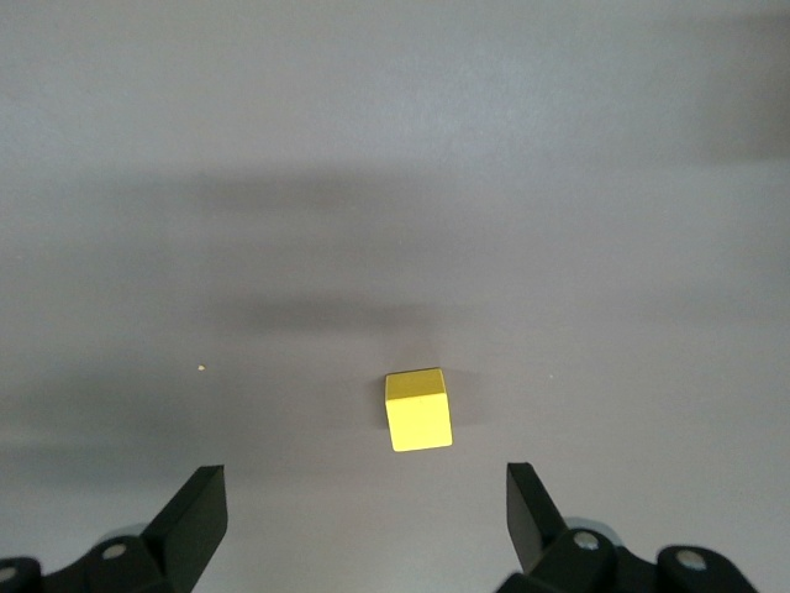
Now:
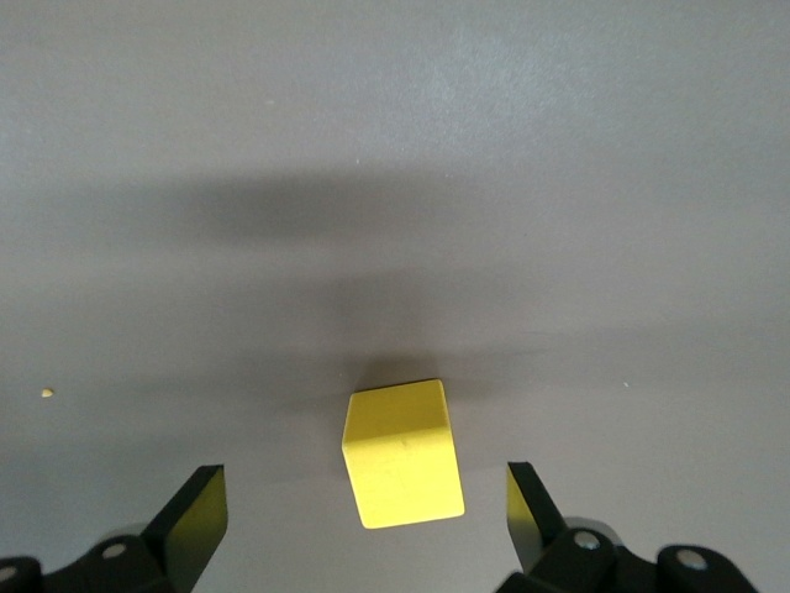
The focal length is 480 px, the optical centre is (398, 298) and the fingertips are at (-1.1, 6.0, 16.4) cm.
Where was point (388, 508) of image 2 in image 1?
[409, 438]
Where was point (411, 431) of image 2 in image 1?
[424, 395]
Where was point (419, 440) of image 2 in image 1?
[429, 400]
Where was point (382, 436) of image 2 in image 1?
[408, 397]
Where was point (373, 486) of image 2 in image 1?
[401, 425]
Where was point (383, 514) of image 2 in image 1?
[406, 442]
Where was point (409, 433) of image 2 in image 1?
[423, 395]
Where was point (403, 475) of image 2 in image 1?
[418, 419]
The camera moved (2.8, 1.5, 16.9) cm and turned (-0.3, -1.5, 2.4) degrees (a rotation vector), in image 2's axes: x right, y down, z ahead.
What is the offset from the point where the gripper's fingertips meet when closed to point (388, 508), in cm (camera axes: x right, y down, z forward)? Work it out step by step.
Match in image 1: (409, 438)
Lens distortion: small
Corrected for the turn = (409, 438) rotated by (0.3, 1.5, -2.4) degrees = (427, 435)
Parallax in y = 435 - 508 = -73 px
Pixels from centre = 435 - 298 = 137 px
Depth = (focal length · move down - pixels from centre · move ahead) / parallax = (480 · 1.5 - 137 · 16.9) / (-73) = (720 - 2315.3) / (-73) = -1595.3 / (-73) = 21.9 cm
Right of the camera = (x - centre x) · depth / focal length = (388 - 398) · 21.9 / 480 = -0.5 cm
Down from the camera = (y - centre y) · depth / focal length = (508 - 298) · 21.9 / 480 = 9.6 cm
From the fingertips = (right, down, depth) - fingertips = (-0.5, 9.6, 21.9) - (-1.1, 6.0, 16.4) = (0.6, 3.6, 5.5) cm
Would closing now pinch that exact spot? no
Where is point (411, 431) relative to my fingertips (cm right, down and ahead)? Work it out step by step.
Match in image 1: (424, 395)
Lens distortion: small
Corrected for the turn = (424, 395) rotated by (0.3, 1.5, -2.4) degrees = (441, 391)
Parallax in y = 391 - 431 = -40 px
Pixels from centre = 391 - 298 = 93 px
Depth = (focal length · move down - pixels from centre · move ahead) / parallax = (480 · 1.5 - 93 · 16.9) / (-40) = (720 - 1571.7) / (-40) = -851.7 / (-40) = 21.3 cm
Right of the camera = (x - centre x) · depth / focal length = (411 - 398) · 21.3 / 480 = 0.6 cm
Down from the camera = (y - centre y) · depth / focal length = (431 - 298) · 21.3 / 480 = 5.9 cm
From the fingertips = (right, down, depth) - fingertips = (0.6, 5.9, 21.3) - (-1.1, 6.0, 16.4) = (1.7, -0.1, 4.9) cm
Would closing now pinch that exact spot? no
